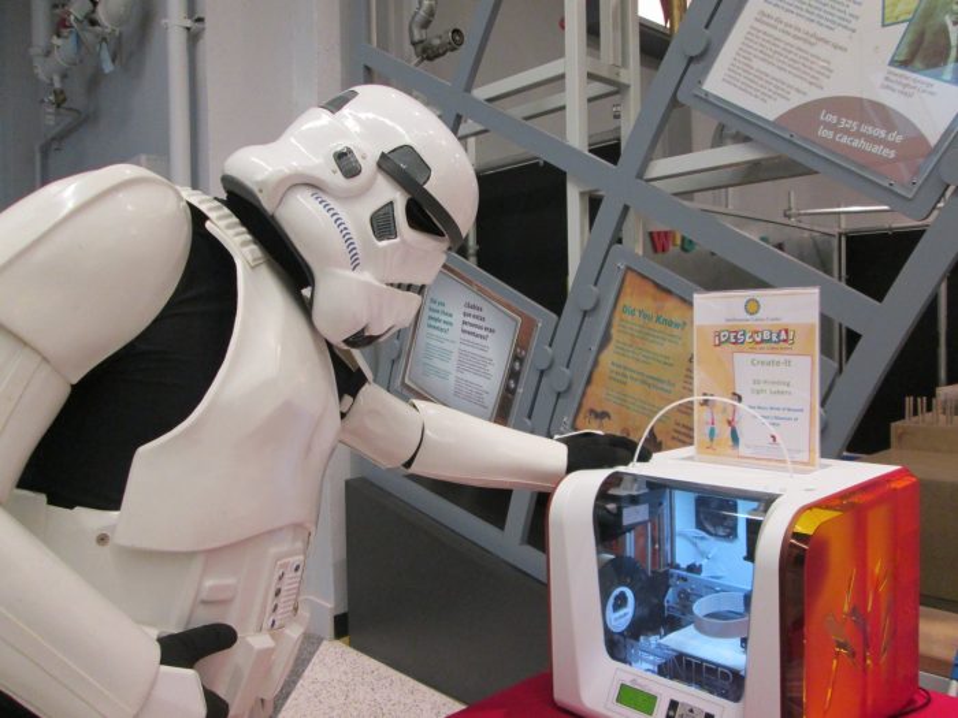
| the white chest armor located at (221, 488)/the glass panel located at (678, 580) farther from lens | The glass panel. |
| the black glove located at (600, 450) or the stormtrooper helmet farther away | The black glove. |
| the printed placard located at (642, 367) distance to camera | 1.8 m. |
| the white arm armor located at (449, 445) behind the spot at pixel (30, 224) (depth) | 0.4 m. |
| camera range to the spot at pixel (70, 432) | 1.2 m. |
